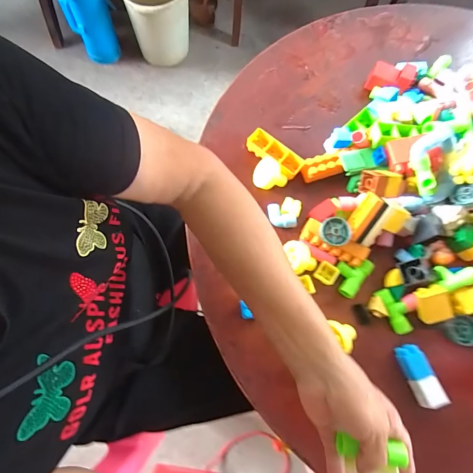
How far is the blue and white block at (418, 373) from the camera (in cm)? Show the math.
Edges: (402, 344), (438, 409)
Actual size ≈ 9.0 cm
Size in the image = √((438 - 402)² + (409 - 344)²) = 74 px
Focal length ≈ 330 px
Depth = focal length × actual size / size in the image = 330 × 9.0 / 74 = 40.1 cm
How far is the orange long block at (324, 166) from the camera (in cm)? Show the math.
Edges: (300, 173), (341, 161)
Actual size ≈ 6.4 cm
Size in the image = √((341 - 300)² + (173 - 161)²) = 43 px
Depth = focal length × actual size / size in the image = 330 × 6.4 / 43 = 49.1 cm
